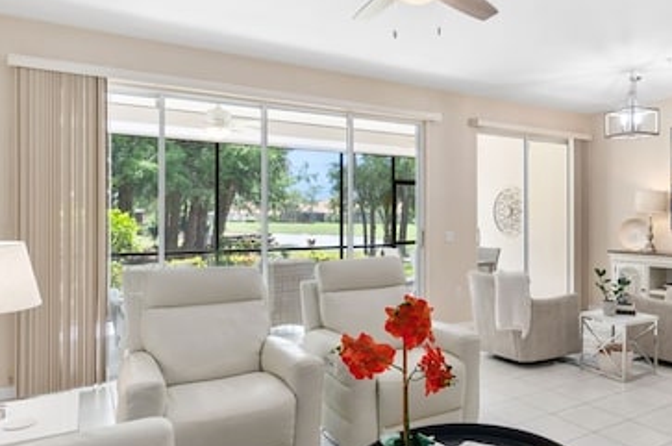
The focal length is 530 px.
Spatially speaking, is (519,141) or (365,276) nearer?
(365,276)

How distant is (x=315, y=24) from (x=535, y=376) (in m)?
3.19

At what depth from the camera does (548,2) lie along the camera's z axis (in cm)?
318

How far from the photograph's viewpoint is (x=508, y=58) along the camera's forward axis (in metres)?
4.38

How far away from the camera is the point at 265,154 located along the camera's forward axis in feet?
16.1

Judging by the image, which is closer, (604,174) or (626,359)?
(626,359)

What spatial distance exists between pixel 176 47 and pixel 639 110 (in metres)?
4.10

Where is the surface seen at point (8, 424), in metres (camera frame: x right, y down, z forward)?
(-1.20, 0.75, 2.27)

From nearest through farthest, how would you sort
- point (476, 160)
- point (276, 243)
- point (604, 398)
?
point (604, 398)
point (276, 243)
point (476, 160)

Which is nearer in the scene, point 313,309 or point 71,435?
point 71,435

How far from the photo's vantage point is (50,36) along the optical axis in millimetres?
4172

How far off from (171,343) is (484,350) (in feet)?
9.63

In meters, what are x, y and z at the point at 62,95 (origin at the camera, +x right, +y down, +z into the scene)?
(-1.90, -0.92, 4.18)

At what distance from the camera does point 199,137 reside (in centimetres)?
472

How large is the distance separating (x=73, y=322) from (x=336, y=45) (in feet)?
9.25

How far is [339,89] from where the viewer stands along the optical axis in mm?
5169

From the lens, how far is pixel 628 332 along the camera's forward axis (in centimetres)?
397

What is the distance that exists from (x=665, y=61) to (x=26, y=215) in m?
5.16

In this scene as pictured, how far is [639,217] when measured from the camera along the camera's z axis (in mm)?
5896

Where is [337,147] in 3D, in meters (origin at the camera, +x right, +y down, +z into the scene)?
(0.05, -0.75, 5.29)

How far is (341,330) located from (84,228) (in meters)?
2.10

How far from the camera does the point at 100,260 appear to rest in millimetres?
4286

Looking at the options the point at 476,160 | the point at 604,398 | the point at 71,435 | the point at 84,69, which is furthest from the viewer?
the point at 476,160
